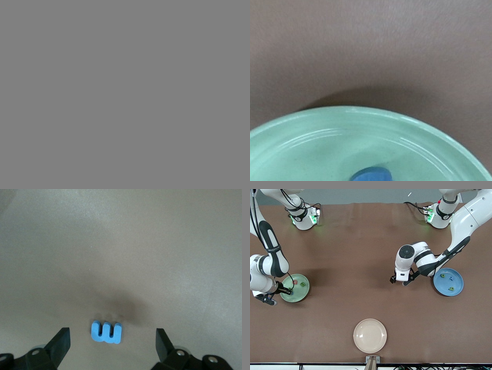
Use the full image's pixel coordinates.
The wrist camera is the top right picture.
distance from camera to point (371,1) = 173 millimeters.
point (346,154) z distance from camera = 182 millimeters.
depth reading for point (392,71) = 178 millimeters.
